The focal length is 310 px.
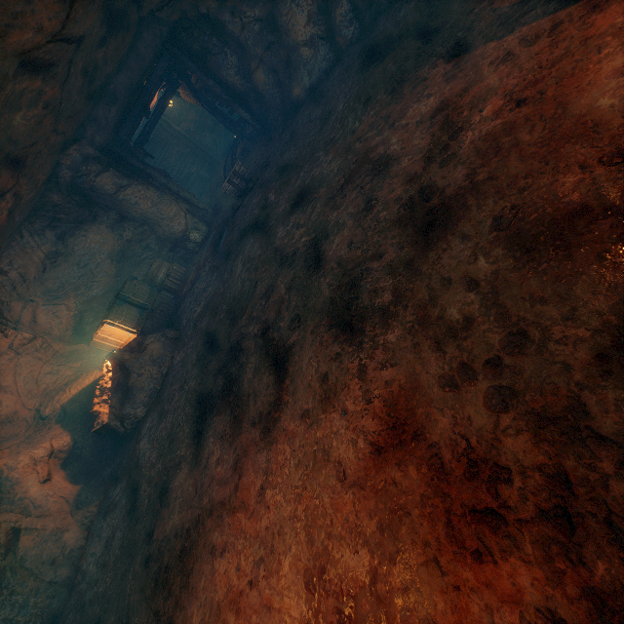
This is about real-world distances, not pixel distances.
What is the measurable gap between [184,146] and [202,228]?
1059cm

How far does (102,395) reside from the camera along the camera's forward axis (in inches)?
355

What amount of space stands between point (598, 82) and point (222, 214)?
1149 cm

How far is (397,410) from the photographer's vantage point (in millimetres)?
2850

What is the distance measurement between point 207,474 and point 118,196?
434 inches

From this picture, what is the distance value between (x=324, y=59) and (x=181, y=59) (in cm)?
557

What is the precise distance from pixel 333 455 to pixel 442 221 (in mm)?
2761

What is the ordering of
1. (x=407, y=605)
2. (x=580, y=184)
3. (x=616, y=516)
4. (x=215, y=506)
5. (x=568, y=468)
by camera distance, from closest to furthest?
(x=616, y=516)
(x=568, y=468)
(x=407, y=605)
(x=580, y=184)
(x=215, y=506)

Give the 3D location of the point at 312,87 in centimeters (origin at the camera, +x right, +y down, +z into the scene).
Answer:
(2, -732, 1016)

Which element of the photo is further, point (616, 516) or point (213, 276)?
point (213, 276)

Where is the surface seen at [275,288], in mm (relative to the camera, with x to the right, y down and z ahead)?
(-683, -446, 5828)

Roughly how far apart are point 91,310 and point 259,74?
10.9 m

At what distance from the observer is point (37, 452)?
8.42 m

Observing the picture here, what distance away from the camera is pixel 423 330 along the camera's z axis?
2.98 meters

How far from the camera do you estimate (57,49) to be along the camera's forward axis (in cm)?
515

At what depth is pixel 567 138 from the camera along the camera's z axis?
2.76m

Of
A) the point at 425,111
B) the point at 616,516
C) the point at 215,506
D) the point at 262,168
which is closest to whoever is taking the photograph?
the point at 616,516

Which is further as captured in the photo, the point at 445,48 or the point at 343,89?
the point at 343,89

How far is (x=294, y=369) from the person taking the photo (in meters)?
4.38

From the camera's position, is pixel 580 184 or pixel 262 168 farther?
pixel 262 168

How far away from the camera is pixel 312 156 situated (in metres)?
7.59

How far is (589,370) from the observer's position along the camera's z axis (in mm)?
1901

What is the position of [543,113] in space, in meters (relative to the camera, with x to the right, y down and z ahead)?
(2.32, -1.99, 3.12)
